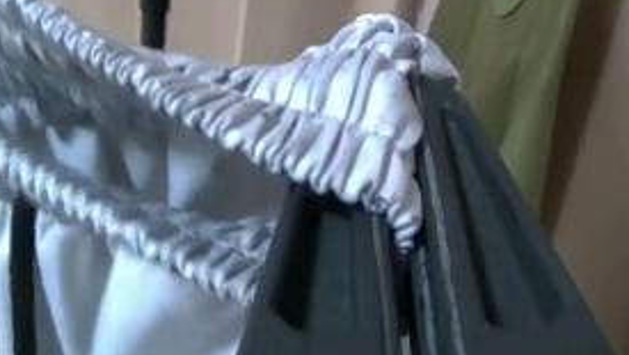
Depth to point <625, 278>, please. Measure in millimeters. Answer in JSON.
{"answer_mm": 716}
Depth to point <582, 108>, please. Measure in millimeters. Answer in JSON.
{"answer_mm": 660}
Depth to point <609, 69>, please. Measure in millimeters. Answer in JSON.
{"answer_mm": 628}
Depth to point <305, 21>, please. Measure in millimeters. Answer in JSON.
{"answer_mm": 737}
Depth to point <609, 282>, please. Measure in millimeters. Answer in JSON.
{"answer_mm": 732}
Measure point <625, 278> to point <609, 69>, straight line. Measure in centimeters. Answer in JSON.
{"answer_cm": 21.4}
